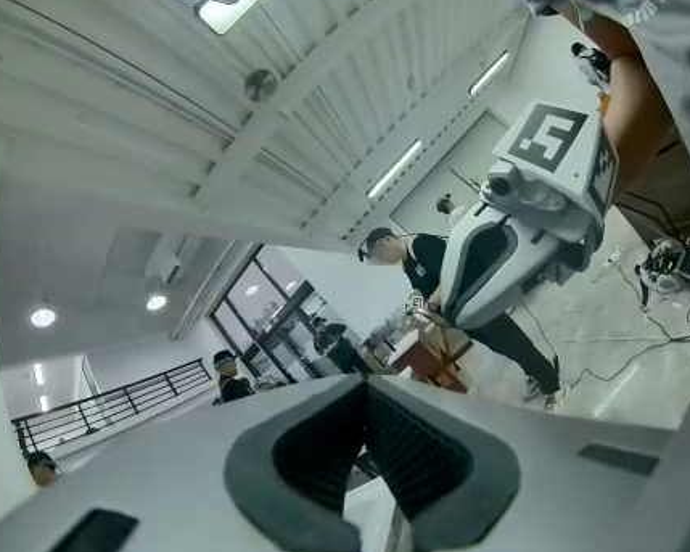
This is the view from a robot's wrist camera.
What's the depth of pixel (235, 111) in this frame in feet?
I'd say 5.0 ft.
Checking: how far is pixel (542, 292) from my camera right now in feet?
7.7 ft, roughly.
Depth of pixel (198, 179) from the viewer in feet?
It's about 5.8 ft away.
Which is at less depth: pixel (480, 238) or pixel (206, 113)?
Pixel (480, 238) is closer.
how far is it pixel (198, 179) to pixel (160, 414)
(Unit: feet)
~19.3 ft
